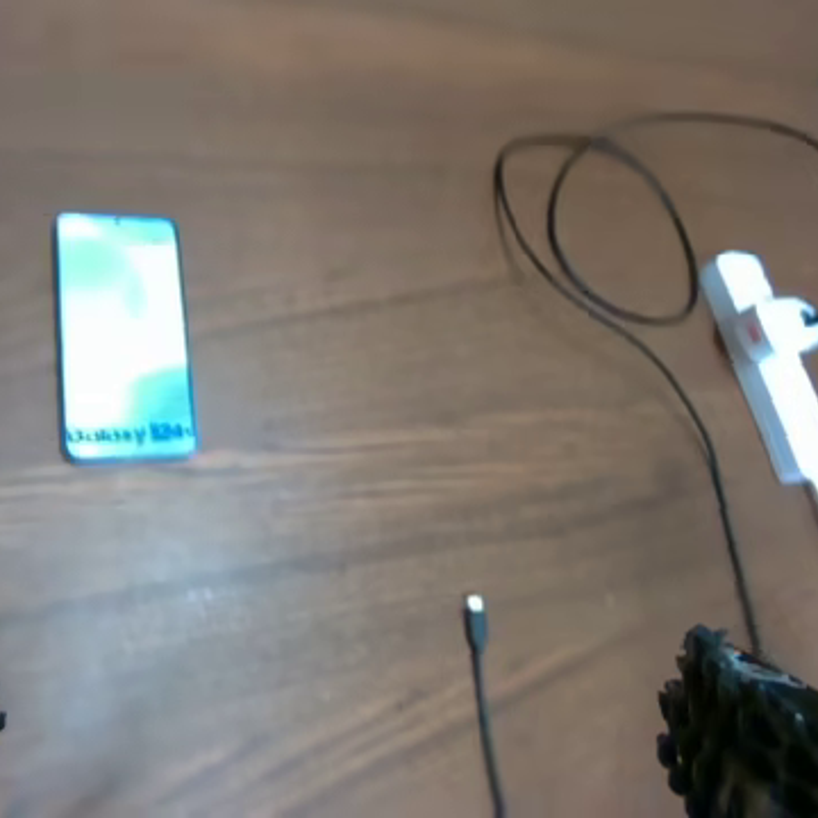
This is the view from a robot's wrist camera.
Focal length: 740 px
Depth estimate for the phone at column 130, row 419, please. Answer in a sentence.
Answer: It's roughly 0.423m from the lens.
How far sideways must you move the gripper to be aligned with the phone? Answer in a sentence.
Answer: It's 0.117m to the left.
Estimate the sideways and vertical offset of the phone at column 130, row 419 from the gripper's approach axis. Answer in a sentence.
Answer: Move 0.117m to the left and 0.119m down.
